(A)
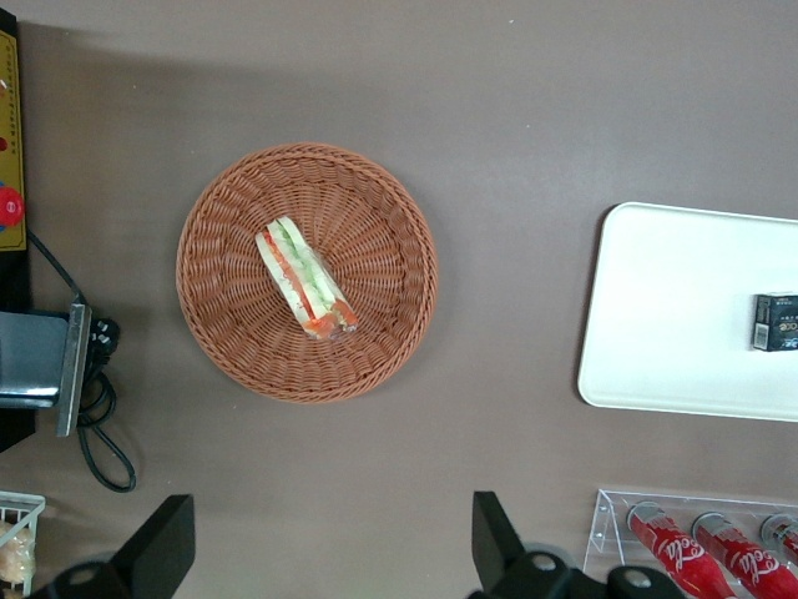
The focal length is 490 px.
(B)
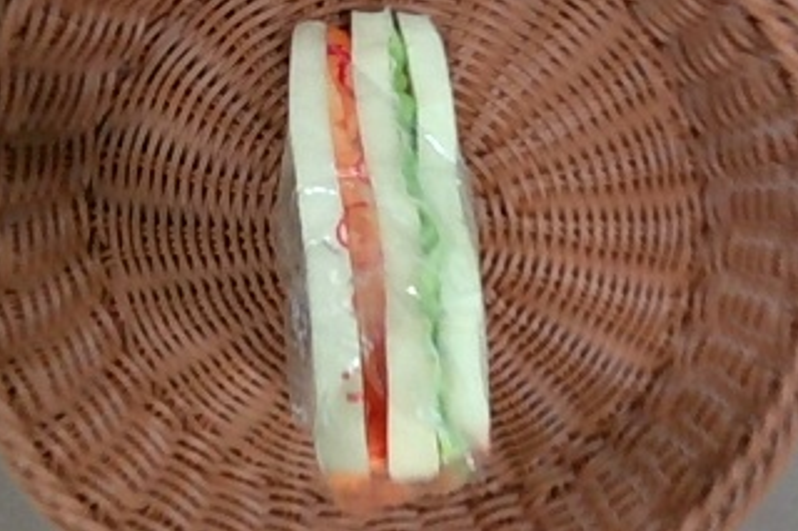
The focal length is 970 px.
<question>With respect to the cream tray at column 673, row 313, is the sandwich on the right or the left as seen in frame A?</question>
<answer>Left.</answer>
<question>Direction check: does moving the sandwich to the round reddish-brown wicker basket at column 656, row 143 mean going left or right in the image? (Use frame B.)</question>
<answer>Right.</answer>
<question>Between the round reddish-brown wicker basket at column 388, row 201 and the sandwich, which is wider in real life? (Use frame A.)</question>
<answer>The round reddish-brown wicker basket.</answer>
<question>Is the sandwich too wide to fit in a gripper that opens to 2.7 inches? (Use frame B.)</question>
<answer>No.</answer>
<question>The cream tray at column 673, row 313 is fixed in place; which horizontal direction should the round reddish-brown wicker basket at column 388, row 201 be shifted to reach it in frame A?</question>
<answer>Right.</answer>
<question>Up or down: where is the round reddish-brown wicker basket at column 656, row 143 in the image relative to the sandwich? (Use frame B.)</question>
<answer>Up.</answer>
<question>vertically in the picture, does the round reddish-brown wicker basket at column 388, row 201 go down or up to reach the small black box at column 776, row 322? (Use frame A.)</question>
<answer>Down.</answer>
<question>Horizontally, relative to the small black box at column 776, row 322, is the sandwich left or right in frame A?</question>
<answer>Left.</answer>
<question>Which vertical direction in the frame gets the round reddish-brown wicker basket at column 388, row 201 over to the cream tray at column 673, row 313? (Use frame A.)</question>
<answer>Down.</answer>
